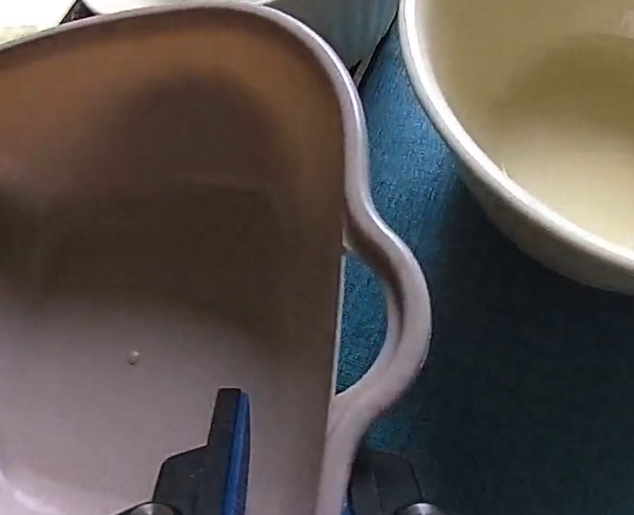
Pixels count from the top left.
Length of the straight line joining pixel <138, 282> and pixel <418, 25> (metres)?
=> 0.108 meters.
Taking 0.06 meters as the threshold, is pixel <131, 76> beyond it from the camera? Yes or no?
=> Yes.
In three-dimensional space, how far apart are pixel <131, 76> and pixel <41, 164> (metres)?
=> 0.046 meters.
